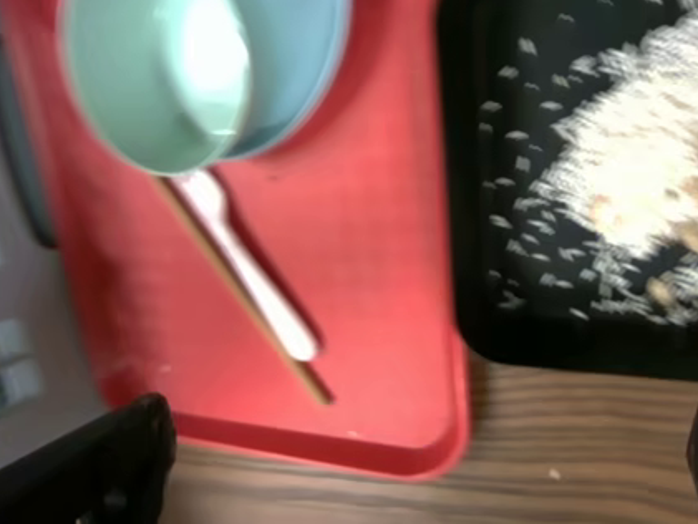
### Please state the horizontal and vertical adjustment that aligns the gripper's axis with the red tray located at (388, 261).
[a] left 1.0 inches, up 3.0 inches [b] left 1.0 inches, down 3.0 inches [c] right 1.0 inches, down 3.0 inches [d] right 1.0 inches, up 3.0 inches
[b] left 1.0 inches, down 3.0 inches

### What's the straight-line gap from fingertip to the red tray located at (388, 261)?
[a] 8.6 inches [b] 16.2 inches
[a] 8.6 inches

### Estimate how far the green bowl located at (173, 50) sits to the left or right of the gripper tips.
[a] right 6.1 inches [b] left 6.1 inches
[b] left 6.1 inches

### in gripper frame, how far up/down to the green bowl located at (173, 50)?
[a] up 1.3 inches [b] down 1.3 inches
[a] up 1.3 inches

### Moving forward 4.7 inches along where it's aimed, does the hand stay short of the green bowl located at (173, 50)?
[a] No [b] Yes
[b] Yes

